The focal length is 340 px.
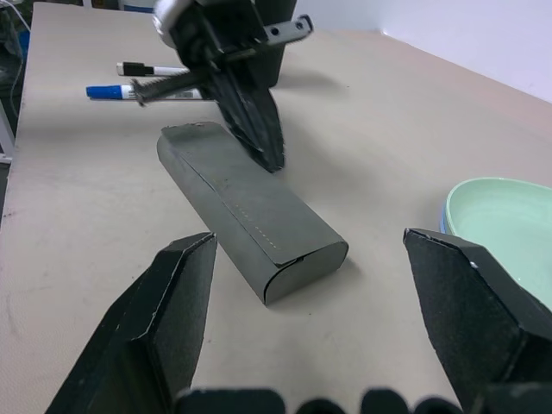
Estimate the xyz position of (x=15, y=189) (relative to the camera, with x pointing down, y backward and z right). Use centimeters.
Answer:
(-1.2, -21.0, -16.1)

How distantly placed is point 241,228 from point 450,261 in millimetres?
115

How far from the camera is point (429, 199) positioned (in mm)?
272

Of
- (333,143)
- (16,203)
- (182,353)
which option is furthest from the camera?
(333,143)

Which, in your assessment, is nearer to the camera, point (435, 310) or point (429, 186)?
point (435, 310)

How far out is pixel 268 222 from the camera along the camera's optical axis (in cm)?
18.2

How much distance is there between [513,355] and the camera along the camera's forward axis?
0.196 feet

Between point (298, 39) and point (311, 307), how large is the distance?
16.5 centimetres

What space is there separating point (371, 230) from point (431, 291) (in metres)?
0.146

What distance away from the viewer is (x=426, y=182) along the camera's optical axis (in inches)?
11.51

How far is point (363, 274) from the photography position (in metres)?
0.201

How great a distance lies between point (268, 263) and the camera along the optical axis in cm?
16.2

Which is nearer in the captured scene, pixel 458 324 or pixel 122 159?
pixel 458 324

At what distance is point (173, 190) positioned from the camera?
0.230m

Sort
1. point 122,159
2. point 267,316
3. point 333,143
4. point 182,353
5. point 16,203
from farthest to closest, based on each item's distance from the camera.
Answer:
point 333,143, point 122,159, point 16,203, point 267,316, point 182,353

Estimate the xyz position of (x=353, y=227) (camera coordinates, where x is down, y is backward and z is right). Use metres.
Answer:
(0.013, -0.230, 0.055)

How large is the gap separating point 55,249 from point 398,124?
1.153 ft

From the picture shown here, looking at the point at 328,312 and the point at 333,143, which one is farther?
the point at 333,143

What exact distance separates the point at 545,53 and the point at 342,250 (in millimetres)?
661

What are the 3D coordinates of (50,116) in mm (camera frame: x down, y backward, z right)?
(-76, -279, -184)

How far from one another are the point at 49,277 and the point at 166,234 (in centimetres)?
6.2

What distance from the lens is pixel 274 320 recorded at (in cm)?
16.8

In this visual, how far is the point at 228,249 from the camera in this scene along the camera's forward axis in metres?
0.188
